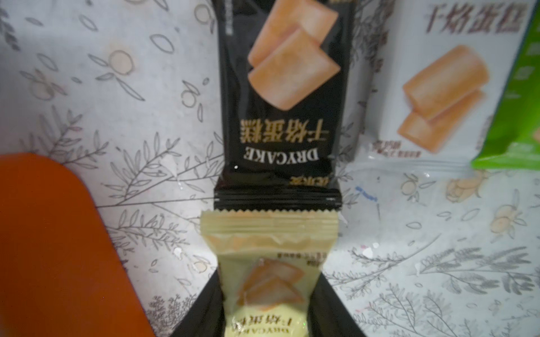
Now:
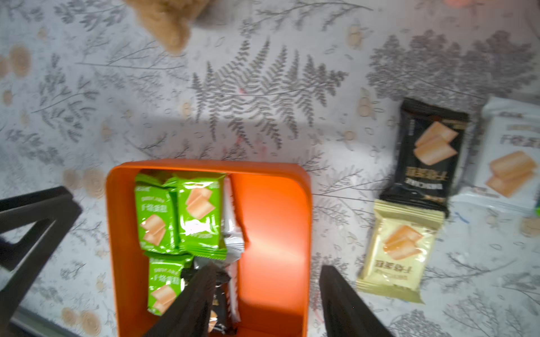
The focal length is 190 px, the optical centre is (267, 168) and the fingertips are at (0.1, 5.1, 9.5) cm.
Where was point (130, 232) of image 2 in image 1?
out of view
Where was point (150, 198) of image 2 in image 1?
out of view
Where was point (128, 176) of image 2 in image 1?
out of view
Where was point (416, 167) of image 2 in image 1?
[260, 119]
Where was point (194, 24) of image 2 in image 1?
out of view
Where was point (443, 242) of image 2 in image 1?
[343, 237]
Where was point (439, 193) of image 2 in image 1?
[316, 168]
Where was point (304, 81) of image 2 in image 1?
out of view
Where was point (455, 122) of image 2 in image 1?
out of view
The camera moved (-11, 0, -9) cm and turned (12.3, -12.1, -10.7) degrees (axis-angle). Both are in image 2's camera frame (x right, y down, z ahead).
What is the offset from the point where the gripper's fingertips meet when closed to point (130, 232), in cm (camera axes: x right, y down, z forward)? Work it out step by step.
Same point in image 1: out of view, so can't triangulate
Estimated depth ≈ 19.6 cm
Right of the camera ≈ -14.2 cm
Down from the camera ≈ 6.2 cm
From the fingertips = (right, down, depth) - fingertips = (-14.2, 6.2, 19.6) - (0.1, 5.1, 9.5) = (-14.3, 1.1, 10.1) cm
Would the fingertips close on that exact spot? no
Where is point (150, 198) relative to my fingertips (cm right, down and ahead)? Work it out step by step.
Same point in image 1: out of view, so can't triangulate
Estimated depth ≈ 19.2 cm
Right of the camera ≈ -11.9 cm
Down from the camera ≈ 2.8 cm
From the fingertips = (right, down, depth) - fingertips = (-11.9, 2.8, 19.2) - (0.1, 5.1, 9.5) = (-12.0, -2.3, 9.7) cm
Would the fingertips close on that exact spot? no
